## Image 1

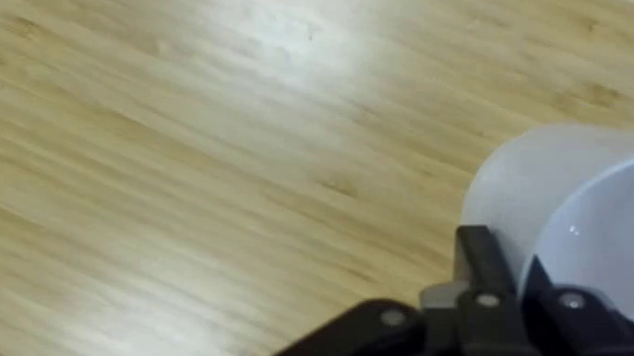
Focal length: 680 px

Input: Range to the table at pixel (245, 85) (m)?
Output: 0.306
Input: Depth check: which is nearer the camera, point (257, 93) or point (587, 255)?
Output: point (587, 255)
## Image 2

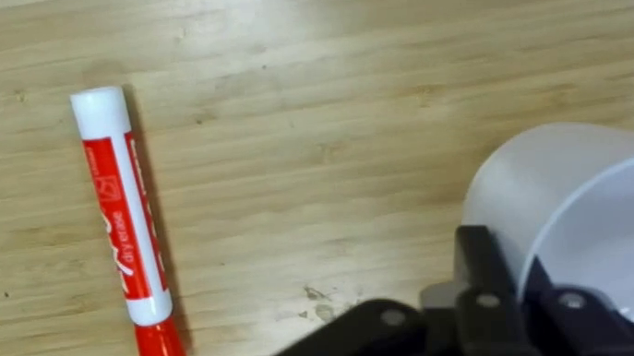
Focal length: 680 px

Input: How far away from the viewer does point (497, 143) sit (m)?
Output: 0.262
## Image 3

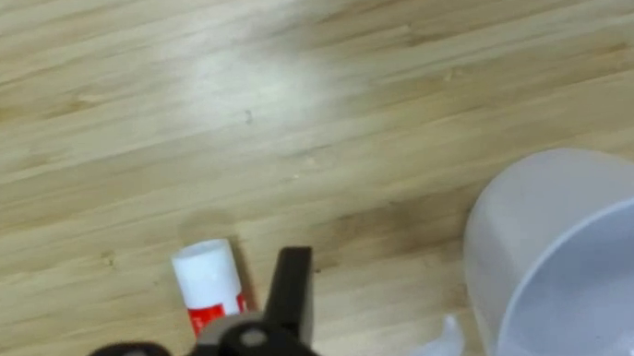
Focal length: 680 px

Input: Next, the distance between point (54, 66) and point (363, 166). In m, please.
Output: 0.102
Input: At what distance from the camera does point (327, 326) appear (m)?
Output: 0.233
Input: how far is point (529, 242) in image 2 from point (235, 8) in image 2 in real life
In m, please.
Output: 0.158
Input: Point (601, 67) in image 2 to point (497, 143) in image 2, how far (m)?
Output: 0.048
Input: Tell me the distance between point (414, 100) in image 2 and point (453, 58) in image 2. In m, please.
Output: 0.021
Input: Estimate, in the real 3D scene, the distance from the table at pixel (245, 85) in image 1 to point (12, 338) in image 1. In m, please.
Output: 0.167
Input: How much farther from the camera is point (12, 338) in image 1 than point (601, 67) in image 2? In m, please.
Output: 0.087
